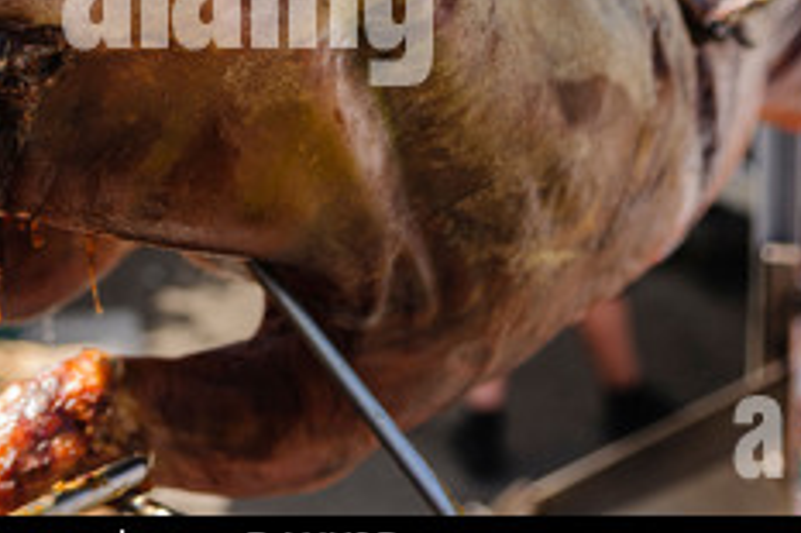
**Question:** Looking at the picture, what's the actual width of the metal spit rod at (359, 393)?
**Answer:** 1.0 cm.

